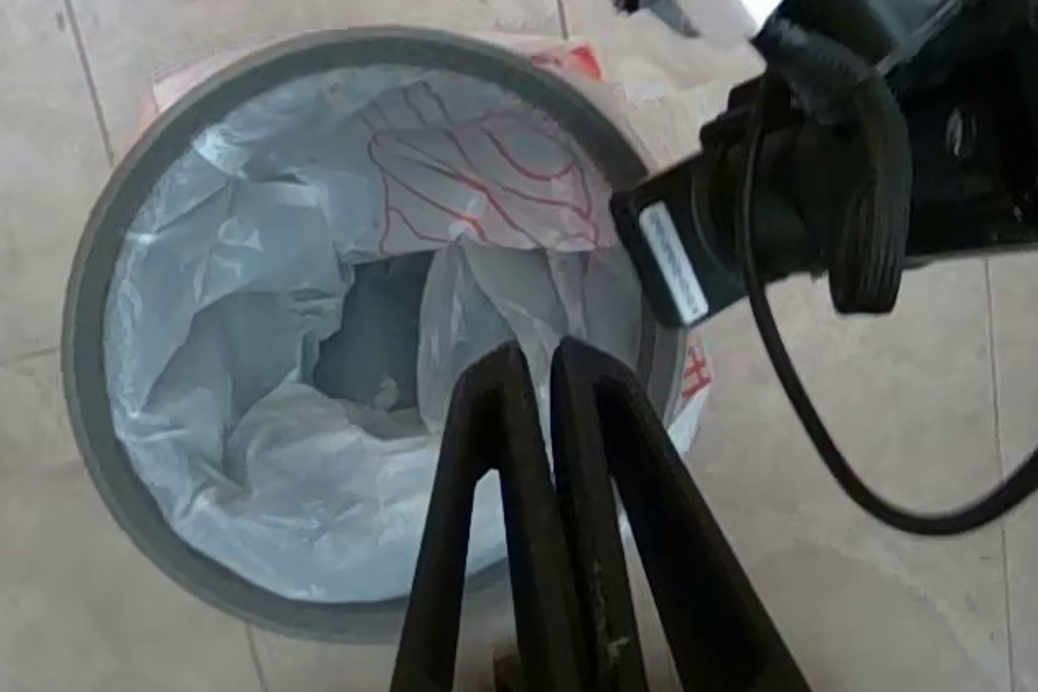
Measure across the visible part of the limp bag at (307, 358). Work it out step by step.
True size ≈ 23.2 cm
Endpoints: (160, 508), (546, 117)
Apparent size = √((546 − 160)² + (508 − 117)²) = 549 px
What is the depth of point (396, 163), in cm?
49.5
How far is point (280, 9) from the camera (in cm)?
67.1
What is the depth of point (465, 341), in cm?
58.1
